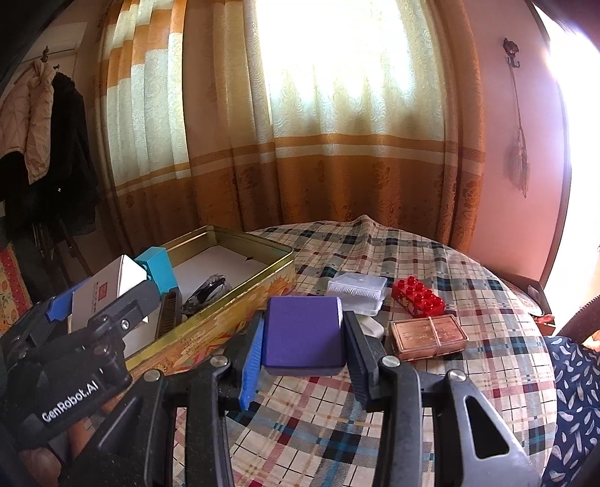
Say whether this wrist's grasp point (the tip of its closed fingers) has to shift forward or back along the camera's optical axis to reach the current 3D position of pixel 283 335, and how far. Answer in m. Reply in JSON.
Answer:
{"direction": "back", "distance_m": 0.029}

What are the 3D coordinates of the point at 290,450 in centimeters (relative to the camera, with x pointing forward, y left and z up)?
(12.0, 0.9, -13.5)

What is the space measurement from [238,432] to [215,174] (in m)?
0.76

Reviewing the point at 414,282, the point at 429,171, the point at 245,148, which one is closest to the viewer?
the point at 414,282

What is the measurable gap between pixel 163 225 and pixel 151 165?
30.7cm

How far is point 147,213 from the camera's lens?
1.05 m

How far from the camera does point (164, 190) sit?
2.962 ft

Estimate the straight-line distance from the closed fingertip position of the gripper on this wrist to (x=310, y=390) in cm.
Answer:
8.1

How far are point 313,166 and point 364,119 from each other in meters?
0.22

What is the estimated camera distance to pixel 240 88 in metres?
0.60

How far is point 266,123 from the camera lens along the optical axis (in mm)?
621

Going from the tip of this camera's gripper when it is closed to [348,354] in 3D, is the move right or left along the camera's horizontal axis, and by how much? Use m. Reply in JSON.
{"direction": "right", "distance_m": 0.019}

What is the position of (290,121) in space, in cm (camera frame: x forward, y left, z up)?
(60.4, 3.7, 41.0)

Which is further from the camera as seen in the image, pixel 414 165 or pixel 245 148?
pixel 245 148

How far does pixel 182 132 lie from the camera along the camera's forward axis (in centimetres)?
72.9

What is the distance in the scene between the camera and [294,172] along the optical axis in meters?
0.68

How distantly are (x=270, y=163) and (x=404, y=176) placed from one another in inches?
16.09

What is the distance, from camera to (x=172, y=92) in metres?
0.65

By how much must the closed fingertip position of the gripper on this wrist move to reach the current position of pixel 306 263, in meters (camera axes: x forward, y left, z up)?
(0.219, -0.005, 0.029)

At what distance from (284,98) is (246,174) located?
0.975 ft

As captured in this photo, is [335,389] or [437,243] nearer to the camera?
[335,389]

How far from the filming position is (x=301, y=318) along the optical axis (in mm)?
106

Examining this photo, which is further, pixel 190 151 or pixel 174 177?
pixel 174 177

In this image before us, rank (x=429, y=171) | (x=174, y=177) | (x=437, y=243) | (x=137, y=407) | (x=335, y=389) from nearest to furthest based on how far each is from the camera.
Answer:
(x=137, y=407), (x=335, y=389), (x=437, y=243), (x=429, y=171), (x=174, y=177)

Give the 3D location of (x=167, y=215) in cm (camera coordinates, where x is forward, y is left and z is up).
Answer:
(95.9, 65.3, 20.8)

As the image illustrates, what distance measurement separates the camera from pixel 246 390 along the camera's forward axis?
0.07 metres

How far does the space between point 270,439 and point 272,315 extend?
107 millimetres
